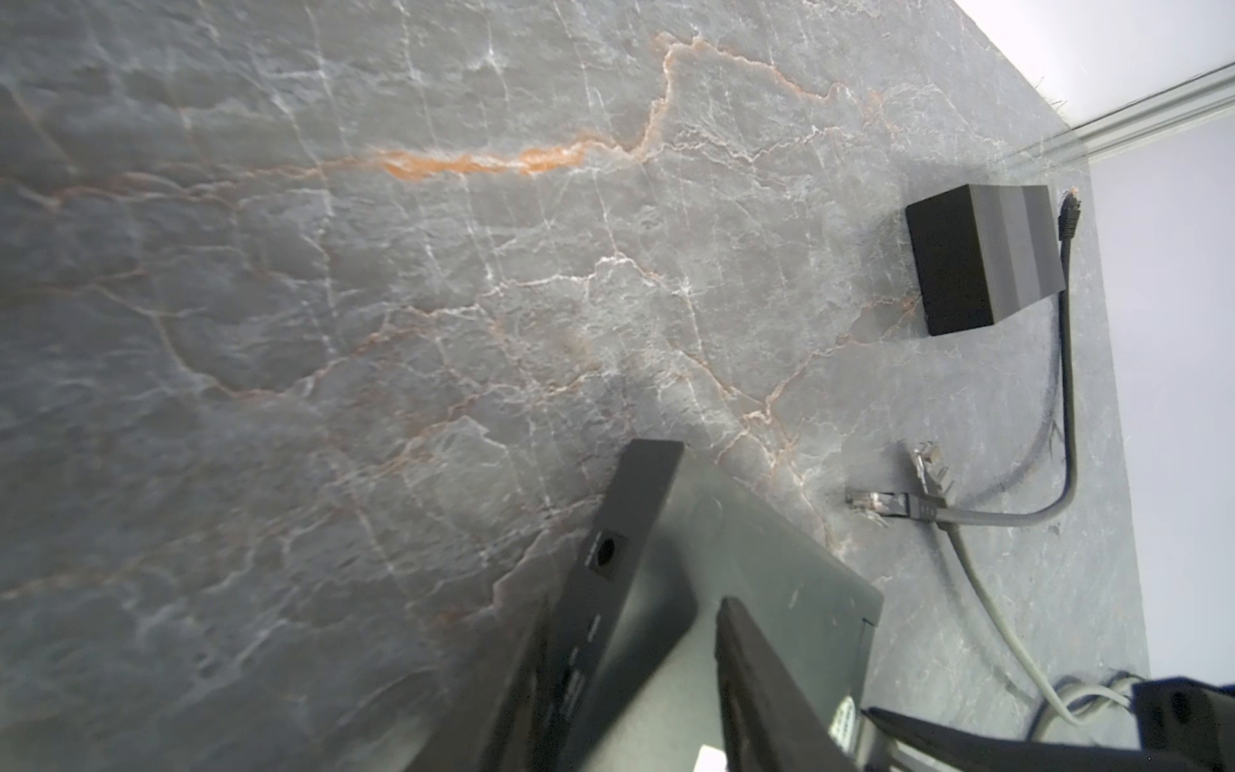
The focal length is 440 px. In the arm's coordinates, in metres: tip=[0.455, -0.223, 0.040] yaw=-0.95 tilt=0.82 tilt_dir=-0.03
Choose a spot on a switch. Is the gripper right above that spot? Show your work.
Switch: at (769, 568)
Spot straight below the gripper: (621, 631)
Offset right in the image ≈ 0.043 m
Offset up in the image ≈ 0.009 m
Image right, in the arm's axes = (cos(yaw), sin(yaw)) = (cos(-0.95), sin(-0.95)) = (0.582, -0.813)
Image up, in the arm's axes = (-sin(yaw), cos(yaw)) = (0.813, 0.582)
Move = offset right * image right + offset up * image up = 0.043 * (0.582, -0.813) + 0.009 * (0.813, 0.582) = (0.032, -0.030) m
New position = tip + move = (0.455, -0.223) + (0.032, -0.030) = (0.487, -0.253) m
Length of the move = sqrt(0.032^2 + (-0.030)^2) = 0.044 m
Lined up (within 0.02 m)? 0.044 >= 0.02, so no
